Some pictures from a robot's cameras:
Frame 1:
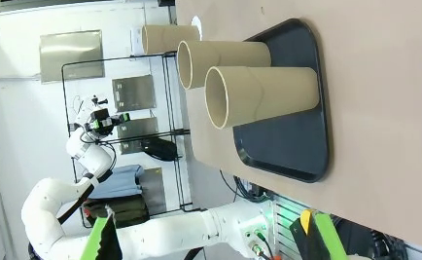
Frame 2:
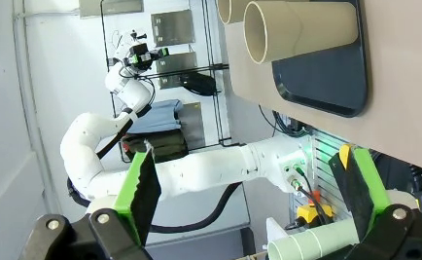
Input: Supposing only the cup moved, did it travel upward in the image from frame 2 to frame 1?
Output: no
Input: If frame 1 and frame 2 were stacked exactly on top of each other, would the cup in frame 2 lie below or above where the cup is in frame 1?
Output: above
